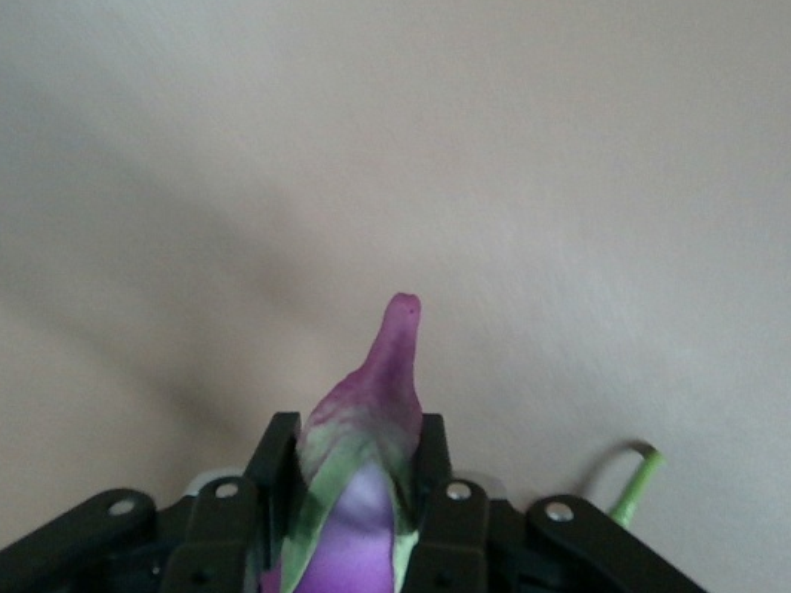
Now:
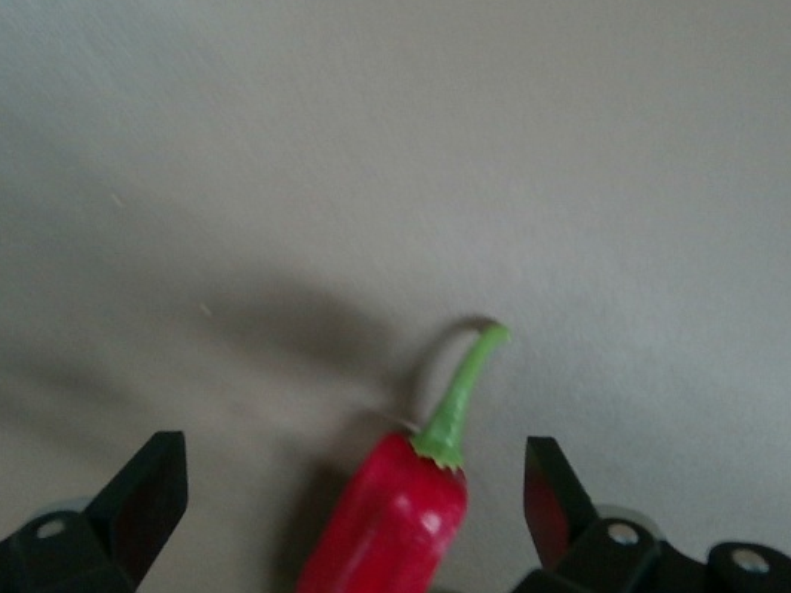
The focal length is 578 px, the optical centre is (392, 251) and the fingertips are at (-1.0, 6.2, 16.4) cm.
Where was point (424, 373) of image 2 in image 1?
[595, 484]
